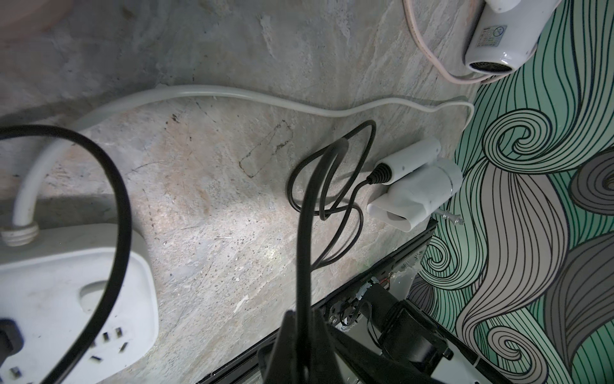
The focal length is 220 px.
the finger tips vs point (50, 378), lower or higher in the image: higher
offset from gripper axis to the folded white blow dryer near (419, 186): right: 165 millimetres; down: 37 millimetres
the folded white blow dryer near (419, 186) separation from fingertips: 274 millimetres
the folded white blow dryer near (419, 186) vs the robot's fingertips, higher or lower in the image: higher
